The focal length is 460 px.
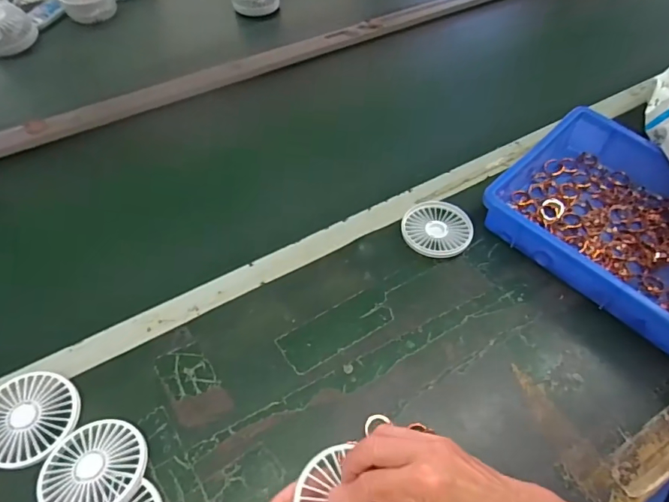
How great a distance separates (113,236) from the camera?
0.866 m

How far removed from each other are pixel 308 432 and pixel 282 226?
2.053 ft

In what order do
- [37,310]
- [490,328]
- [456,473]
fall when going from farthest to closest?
1. [37,310]
2. [490,328]
3. [456,473]

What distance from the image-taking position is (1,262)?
73.2 cm

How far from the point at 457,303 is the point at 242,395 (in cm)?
25.9

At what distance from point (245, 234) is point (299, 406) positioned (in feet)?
1.962

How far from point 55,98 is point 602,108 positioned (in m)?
0.977

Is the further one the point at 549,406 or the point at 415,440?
the point at 549,406

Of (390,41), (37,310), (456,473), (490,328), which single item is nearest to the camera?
(456,473)

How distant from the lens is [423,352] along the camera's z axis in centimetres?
48.8

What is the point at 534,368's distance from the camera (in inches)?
18.63

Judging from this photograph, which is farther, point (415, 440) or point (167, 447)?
point (167, 447)

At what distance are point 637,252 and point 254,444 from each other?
502 millimetres

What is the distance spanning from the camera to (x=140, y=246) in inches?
35.46

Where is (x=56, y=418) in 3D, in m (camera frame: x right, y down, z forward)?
(-0.260, 0.160, 0.446)

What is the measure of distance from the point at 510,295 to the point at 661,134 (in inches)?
12.41

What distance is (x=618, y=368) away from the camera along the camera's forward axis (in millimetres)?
478

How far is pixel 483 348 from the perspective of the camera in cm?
48.8

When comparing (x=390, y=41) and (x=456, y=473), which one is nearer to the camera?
(x=456, y=473)

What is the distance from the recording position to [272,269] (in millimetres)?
557

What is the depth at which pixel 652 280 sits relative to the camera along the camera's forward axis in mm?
523

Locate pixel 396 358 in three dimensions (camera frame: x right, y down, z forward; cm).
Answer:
(6.8, 11.8, 48.5)

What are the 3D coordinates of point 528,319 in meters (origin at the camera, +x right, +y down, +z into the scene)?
(0.226, 0.081, 0.510)
